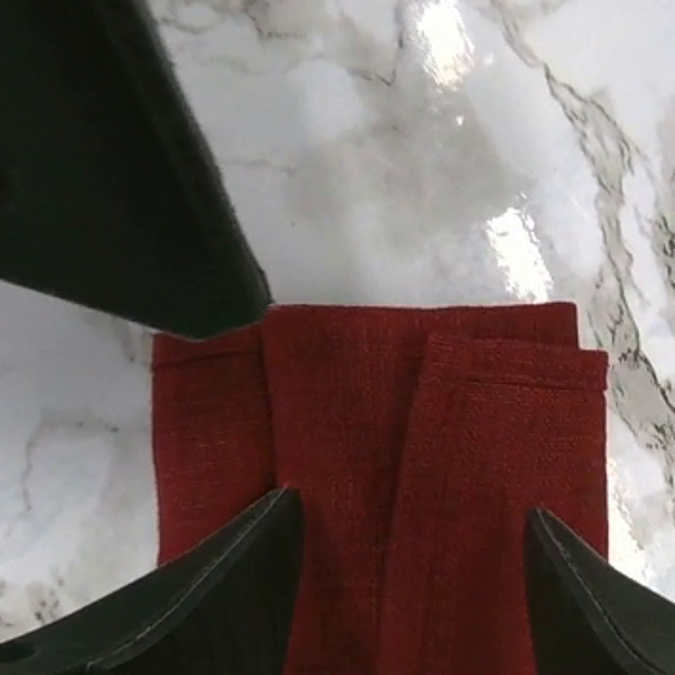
Q1. Which direction and how far sideways to align the fingertips with the cloth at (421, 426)? (in centimetres) Answer in JSON. Count right as positive.
A1. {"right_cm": 0.3}

Q2. What's the range from the camera to the cloth? (in centimetres) Answer in JSON.
A2. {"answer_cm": 17.2}

